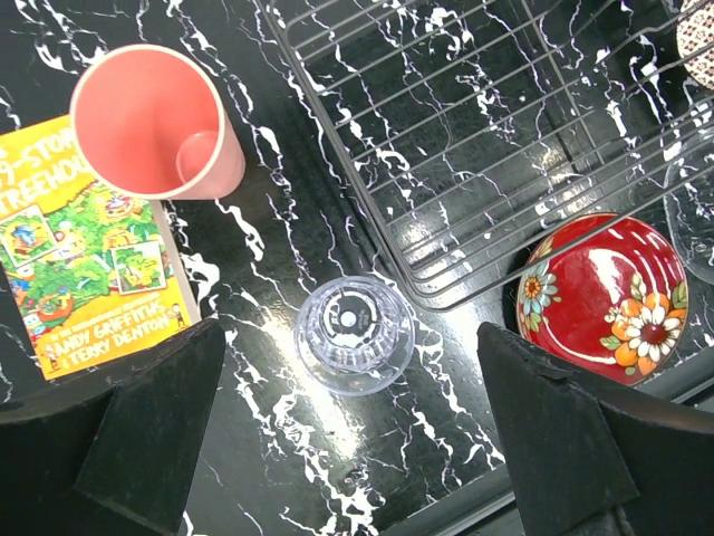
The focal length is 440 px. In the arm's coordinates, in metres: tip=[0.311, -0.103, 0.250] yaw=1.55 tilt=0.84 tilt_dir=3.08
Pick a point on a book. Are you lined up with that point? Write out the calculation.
Book: pixel (90, 261)
Where the gripper would land if lowered vertically: (342, 286)
Offset right in the image ≈ -0.205 m
Offset up in the image ≈ 0.020 m
Image right, in the arm's axes = (cos(yaw), sin(yaw)) = (cos(1.55), sin(1.55)) = (0.021, 1.000)
Image up, in the arm's axes = (-sin(yaw), cos(yaw)) = (-1.000, 0.021)
Move = offset right · image right + offset up · image up = -0.205 · (0.021, 1.000) + 0.020 · (-1.000, 0.021) = (-0.024, -0.205) m
New position = tip + move = (0.311, -0.103) + (-0.024, -0.205) = (0.287, -0.308) m
Length of the move = √((-0.024)² + (-0.205)²) = 0.206 m
Lined up (within 0.02 m)? 0.206 ≥ 0.02, so no
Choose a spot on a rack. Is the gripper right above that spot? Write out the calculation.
Rack: pixel (537, 95)
Where the gripper would land if lowered vertically: (342, 286)
Offset right in the image ≈ 0.172 m
Offset up in the image ≈ 0.174 m
Image right, in the arm's axes = (cos(yaw), sin(yaw)) = (cos(1.55), sin(1.55)) = (0.021, 1.000)
Image up, in the arm's axes = (-sin(yaw), cos(yaw)) = (-1.000, 0.021)
Move = offset right · image right + offset up · image up = 0.172 · (0.021, 1.000) + 0.174 · (-1.000, 0.021) = (-0.170, 0.176) m
New position = tip + move = (0.311, -0.103) + (-0.170, 0.176) = (0.141, 0.073) m
Length of the move = √((-0.170)² + 0.176²) = 0.245 m
Lined up (within 0.02 m)? 0.245 ≥ 0.02, so no
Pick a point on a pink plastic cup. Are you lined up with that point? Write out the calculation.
Pink plastic cup: pixel (154, 133)
Where the gripper would land if lowered vertically: (342, 286)
Offset right in the image ≈ -0.145 m
Offset up in the image ≈ 0.118 m
Image right, in the arm's axes = (cos(yaw), sin(yaw)) = (cos(1.55), sin(1.55)) = (0.021, 1.000)
Image up, in the arm's axes = (-sin(yaw), cos(yaw)) = (-1.000, 0.021)
Move = offset right · image right + offset up · image up = -0.145 · (0.021, 1.000) + 0.118 · (-1.000, 0.021) = (-0.121, -0.143) m
New position = tip + move = (0.311, -0.103) + (-0.121, -0.143) = (0.190, -0.246) m
Length of the move = √((-0.121)² + (-0.143)²) = 0.187 m
Lined up (within 0.02 m)? 0.187 ≥ 0.02, so no
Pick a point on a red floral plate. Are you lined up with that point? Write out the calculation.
Red floral plate: pixel (604, 306)
Where the gripper would land if lowered vertically: (342, 286)
Offset right in the image ≈ 0.239 m
Offset up in the image ≈ -0.016 m
Image right, in the arm's axes = (cos(yaw), sin(yaw)) = (cos(1.55), sin(1.55)) = (0.021, 1.000)
Image up, in the arm's axes = (-sin(yaw), cos(yaw)) = (-1.000, 0.021)
Move = offset right · image right + offset up · image up = 0.239 · (0.021, 1.000) + (-0.016) · (-1.000, 0.021) = (0.021, 0.239) m
New position = tip + move = (0.311, -0.103) + (0.021, 0.239) = (0.332, 0.136) m
Length of the move = √(0.021² + 0.239²) = 0.240 m
Lined up (within 0.02 m)? 0.240 ≥ 0.02, so no
